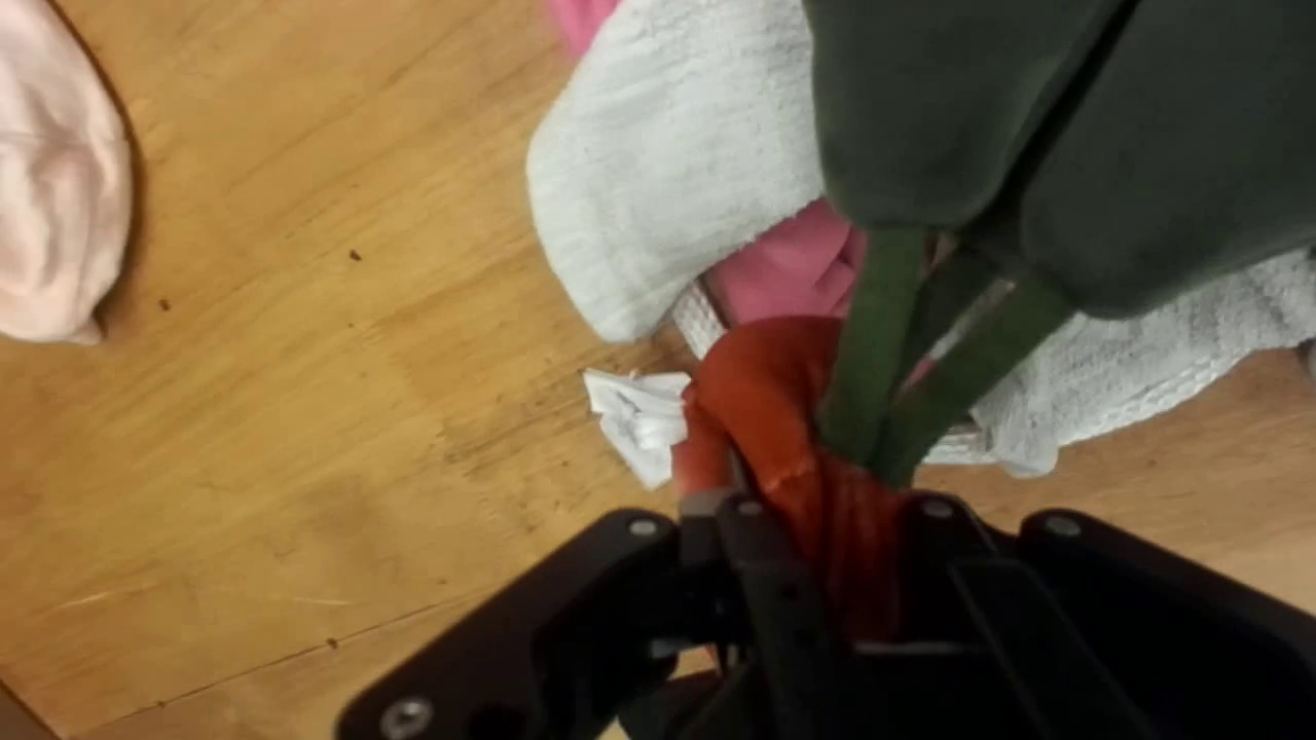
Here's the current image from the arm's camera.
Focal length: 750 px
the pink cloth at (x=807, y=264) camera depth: 22.2 centimeters
